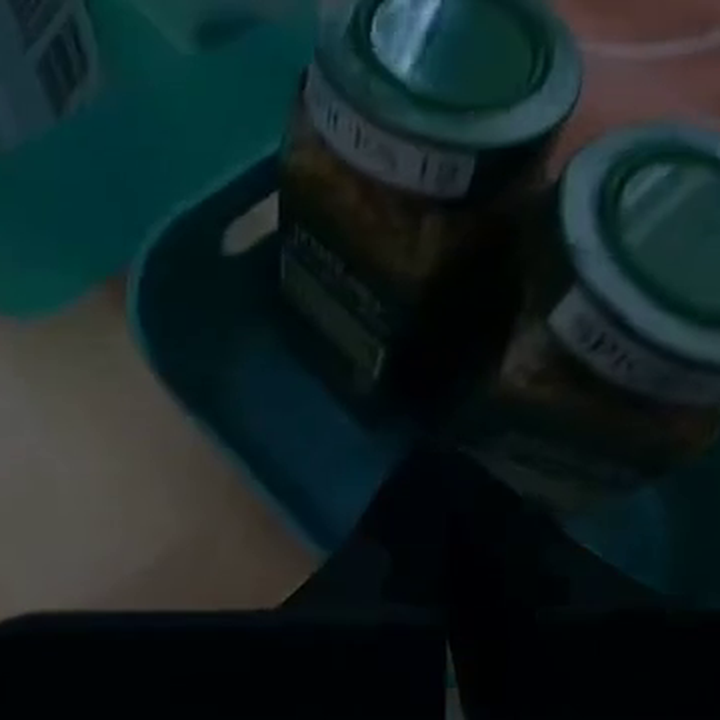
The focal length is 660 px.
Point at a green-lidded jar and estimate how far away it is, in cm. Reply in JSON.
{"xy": [443, 81], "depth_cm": 9.8}
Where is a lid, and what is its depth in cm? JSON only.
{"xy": [695, 233], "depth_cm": 9.8}
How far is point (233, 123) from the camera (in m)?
0.177
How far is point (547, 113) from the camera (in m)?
0.100
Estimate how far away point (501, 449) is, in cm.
13.0
